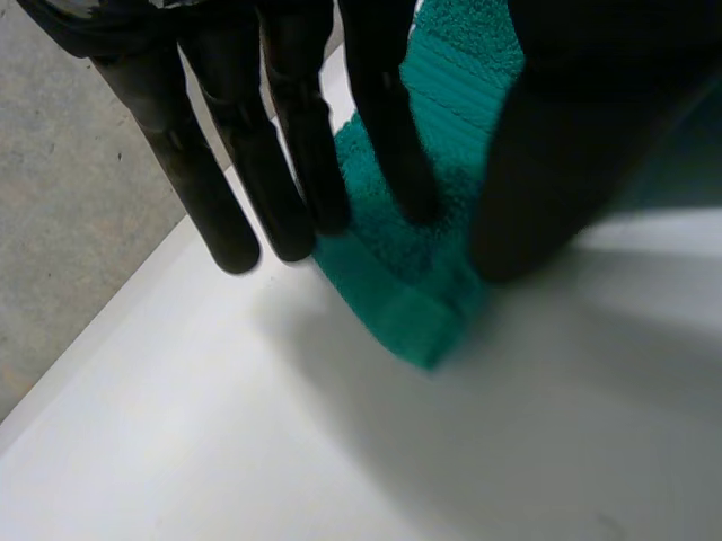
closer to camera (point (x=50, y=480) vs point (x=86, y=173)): Point (x=50, y=480)
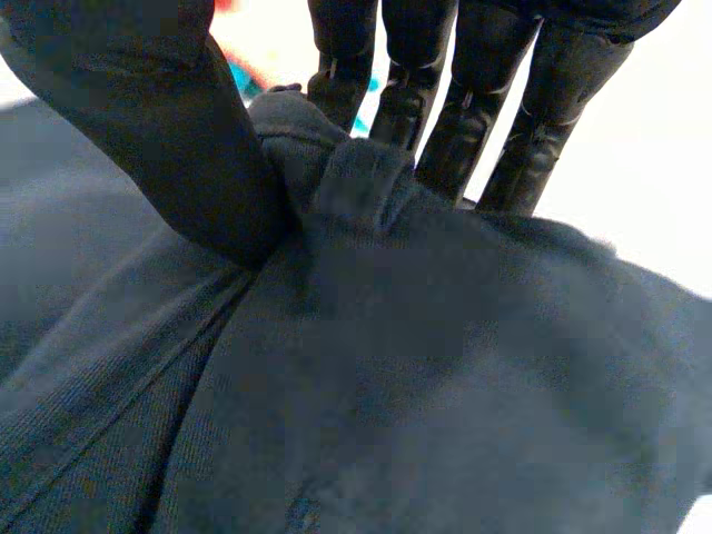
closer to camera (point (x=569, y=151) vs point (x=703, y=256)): Point (x=703, y=256)
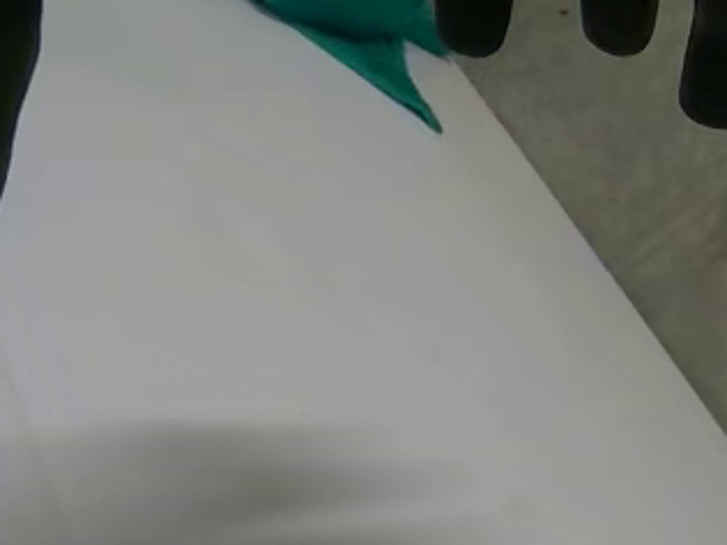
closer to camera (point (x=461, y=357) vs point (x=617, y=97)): Point (x=461, y=357)
